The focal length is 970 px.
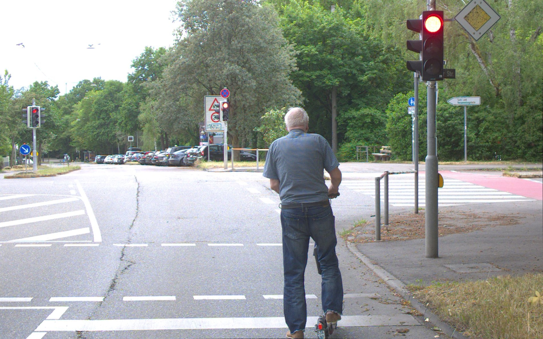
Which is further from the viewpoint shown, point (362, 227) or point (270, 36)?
point (270, 36)

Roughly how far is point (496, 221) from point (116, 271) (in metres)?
8.50

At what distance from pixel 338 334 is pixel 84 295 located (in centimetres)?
342

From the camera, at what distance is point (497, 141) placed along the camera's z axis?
43.6m

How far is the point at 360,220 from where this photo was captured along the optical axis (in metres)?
18.7

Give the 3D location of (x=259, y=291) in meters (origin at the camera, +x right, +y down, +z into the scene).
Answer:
(-0.11, 1.33, 10.35)

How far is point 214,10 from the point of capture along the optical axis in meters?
52.8

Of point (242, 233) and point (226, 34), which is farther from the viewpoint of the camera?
point (226, 34)

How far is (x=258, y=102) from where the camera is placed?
5103 centimetres

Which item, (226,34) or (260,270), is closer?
(260,270)

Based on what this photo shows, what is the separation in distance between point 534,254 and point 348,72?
4883cm

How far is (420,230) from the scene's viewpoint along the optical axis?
16.4 m

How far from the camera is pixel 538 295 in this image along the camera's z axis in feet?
26.1

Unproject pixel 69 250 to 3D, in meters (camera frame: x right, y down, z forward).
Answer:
(-2.82, 1.18, 13.64)

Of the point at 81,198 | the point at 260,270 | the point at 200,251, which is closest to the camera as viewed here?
the point at 260,270

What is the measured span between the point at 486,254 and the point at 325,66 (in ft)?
164

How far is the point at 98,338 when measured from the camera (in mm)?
7701

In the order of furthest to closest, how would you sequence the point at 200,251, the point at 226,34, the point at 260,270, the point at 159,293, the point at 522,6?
the point at 226,34 → the point at 522,6 → the point at 200,251 → the point at 260,270 → the point at 159,293

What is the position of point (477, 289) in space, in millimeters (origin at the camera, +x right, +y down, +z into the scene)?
(1901, 1126, 8852)

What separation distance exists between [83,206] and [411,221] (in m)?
7.37

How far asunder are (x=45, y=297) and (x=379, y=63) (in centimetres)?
5246

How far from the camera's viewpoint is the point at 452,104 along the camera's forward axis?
44.1 metres

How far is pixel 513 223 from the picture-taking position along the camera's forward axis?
17297mm
